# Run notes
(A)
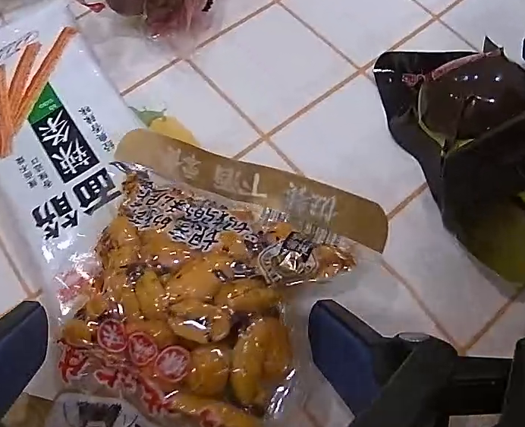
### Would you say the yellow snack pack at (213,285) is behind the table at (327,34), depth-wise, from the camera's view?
no

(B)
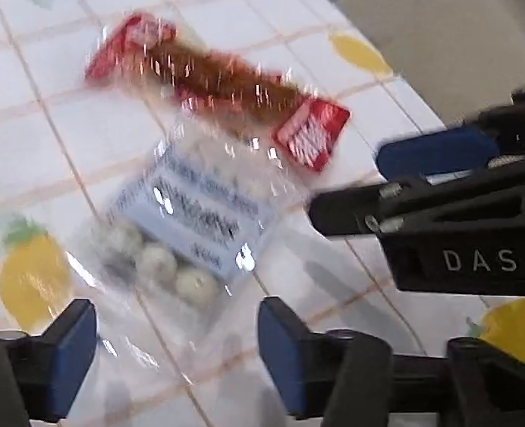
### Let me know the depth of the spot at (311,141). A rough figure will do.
about 10 inches

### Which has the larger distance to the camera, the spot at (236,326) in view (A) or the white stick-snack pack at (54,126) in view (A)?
the white stick-snack pack at (54,126) in view (A)

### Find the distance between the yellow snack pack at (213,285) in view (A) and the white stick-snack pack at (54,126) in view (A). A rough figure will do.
about 3 inches

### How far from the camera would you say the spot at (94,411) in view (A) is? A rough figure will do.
about 5 inches

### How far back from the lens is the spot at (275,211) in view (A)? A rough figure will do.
about 6 inches

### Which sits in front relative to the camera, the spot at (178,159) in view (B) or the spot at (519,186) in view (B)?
the spot at (519,186) in view (B)

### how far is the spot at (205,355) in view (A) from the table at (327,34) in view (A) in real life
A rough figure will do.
about 5 inches

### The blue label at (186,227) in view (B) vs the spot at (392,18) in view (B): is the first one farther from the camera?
no

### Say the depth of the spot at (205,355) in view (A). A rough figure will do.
about 5 inches

